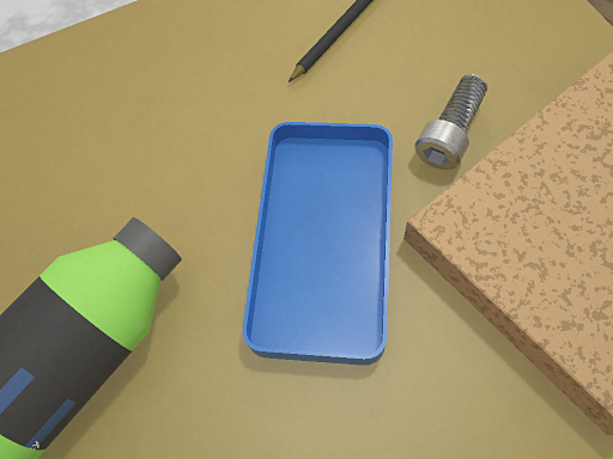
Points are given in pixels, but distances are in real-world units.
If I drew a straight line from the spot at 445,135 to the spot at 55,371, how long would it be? 8 inches
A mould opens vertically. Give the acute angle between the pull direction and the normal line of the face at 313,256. 0°
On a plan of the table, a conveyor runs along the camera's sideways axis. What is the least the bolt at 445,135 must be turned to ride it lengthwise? 61°
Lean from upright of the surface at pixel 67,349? 51°
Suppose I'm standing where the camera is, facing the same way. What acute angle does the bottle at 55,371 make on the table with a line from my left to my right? 52°
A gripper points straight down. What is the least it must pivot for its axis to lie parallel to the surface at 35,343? 75°
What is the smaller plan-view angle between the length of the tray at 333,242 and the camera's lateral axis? 85°
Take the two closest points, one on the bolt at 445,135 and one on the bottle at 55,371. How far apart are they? 5 inches
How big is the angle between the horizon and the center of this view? 65°
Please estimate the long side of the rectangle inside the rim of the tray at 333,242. 5 inches
